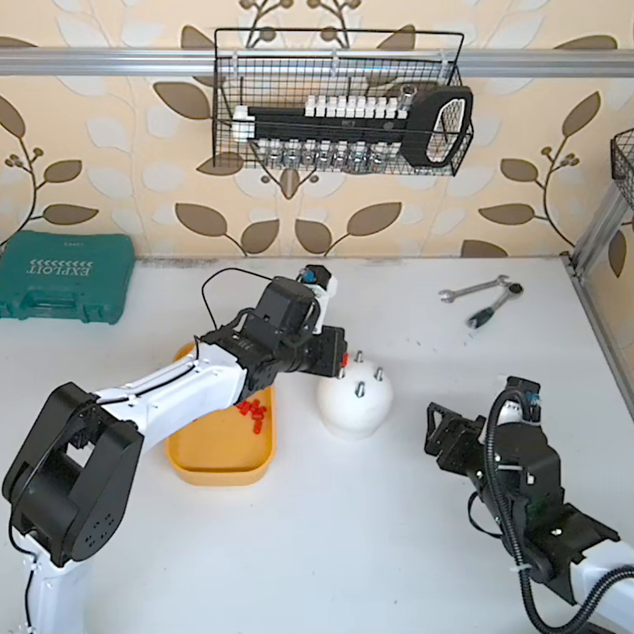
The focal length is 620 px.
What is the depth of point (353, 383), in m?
0.906
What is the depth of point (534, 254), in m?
1.260
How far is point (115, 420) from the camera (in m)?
0.528
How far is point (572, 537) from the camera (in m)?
0.620
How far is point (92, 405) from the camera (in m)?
0.535
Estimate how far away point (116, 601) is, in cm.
90.0
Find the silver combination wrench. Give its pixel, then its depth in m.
(448, 294), 1.169 m
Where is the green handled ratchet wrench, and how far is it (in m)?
(479, 318), 1.115 m
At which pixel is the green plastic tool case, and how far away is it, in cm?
(38, 276), 113.9 cm
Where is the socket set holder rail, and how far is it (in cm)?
(426, 125), 85.2 cm
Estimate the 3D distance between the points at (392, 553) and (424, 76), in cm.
71.1
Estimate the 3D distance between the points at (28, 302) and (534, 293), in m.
0.948
